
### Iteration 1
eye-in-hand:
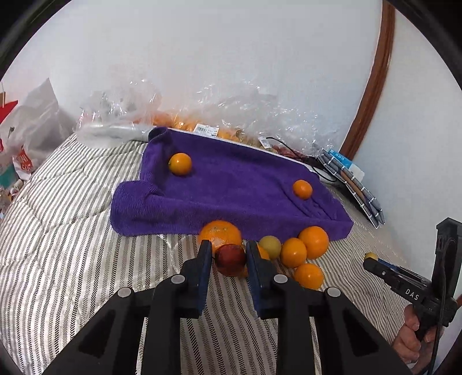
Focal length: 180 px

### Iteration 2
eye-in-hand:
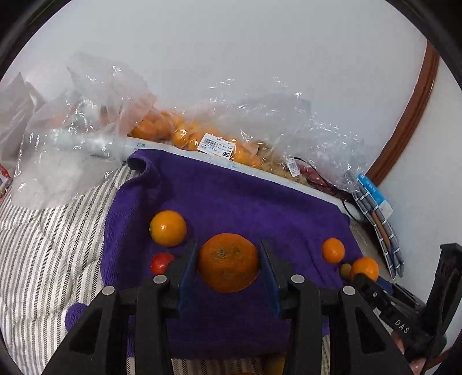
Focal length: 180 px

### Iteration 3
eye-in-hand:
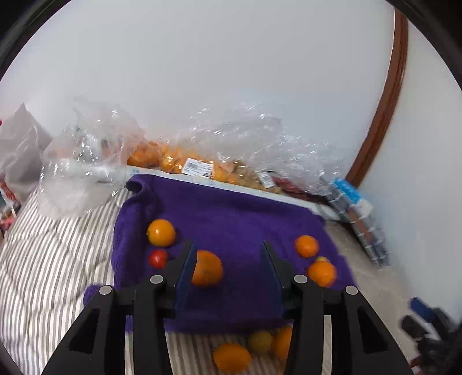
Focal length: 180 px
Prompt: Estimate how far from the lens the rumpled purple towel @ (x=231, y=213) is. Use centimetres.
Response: 30.2 cm.

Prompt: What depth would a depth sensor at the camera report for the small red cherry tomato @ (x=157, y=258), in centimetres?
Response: 16.9 cm.

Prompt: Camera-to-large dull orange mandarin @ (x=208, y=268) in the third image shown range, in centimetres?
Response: 17.3 cm.

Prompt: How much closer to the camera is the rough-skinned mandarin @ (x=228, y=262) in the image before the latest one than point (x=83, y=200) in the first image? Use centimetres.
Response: 6.2 cm.

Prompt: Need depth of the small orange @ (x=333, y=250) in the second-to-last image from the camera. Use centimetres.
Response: 21.5 cm.

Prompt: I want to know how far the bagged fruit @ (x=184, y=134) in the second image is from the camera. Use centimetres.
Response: 28.3 cm.

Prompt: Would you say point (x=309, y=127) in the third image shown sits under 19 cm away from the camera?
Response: No.

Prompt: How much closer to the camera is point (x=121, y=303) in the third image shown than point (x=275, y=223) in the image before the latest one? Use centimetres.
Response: 18.0 cm.

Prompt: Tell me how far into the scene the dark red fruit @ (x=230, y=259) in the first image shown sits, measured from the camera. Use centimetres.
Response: 10.5 cm.

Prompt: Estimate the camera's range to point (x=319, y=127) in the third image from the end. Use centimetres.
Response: 56.3 cm.

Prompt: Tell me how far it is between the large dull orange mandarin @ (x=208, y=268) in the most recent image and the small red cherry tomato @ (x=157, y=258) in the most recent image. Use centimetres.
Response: 5.4 cm.

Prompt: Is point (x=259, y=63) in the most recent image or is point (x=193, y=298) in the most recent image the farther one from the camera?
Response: Point (x=259, y=63) in the most recent image.

